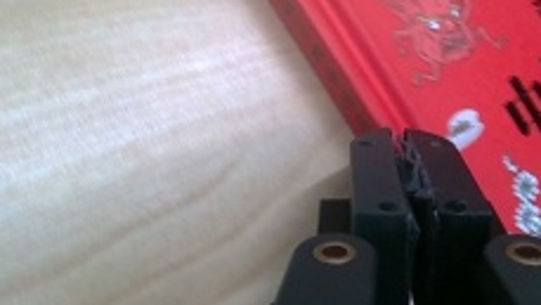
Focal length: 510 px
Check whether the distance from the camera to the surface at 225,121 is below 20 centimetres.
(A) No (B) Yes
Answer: (B)
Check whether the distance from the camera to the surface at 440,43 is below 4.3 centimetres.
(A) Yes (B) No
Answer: (B)
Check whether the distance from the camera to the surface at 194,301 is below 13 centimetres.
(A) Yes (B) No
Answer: (A)
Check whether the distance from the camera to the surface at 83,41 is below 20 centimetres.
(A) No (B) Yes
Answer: (B)
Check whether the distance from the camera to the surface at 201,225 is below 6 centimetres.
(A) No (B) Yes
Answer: (A)
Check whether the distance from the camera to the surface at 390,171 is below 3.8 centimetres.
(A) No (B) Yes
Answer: (A)
